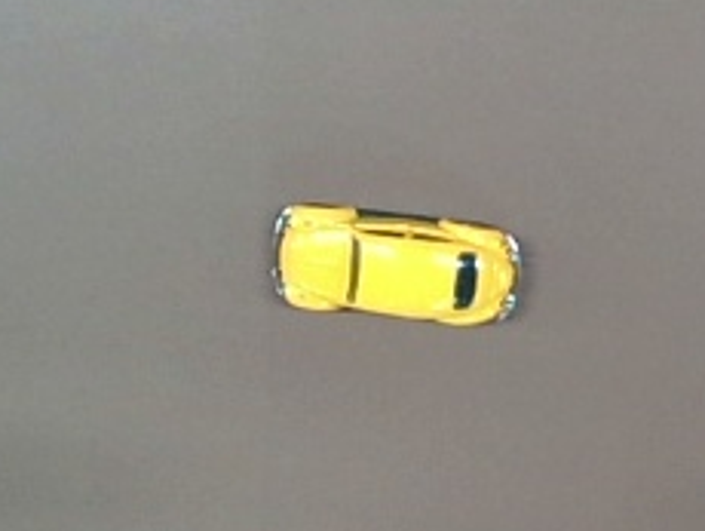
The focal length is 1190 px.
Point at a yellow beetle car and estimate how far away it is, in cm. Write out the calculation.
Position in the image: (344, 259)
Edges: (274, 253), (518, 277)
Size in the image = sqrt((518 - 274)^2 + (277 - 253)^2) = 245 px
Actual size: about 11.1 cm
Distance from the camera = focal length * actual size / size in the image = 1190 * 11.1 / 245 = 53.9 cm
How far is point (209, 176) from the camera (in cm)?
54.8
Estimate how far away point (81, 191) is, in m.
0.550
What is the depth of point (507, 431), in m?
0.570
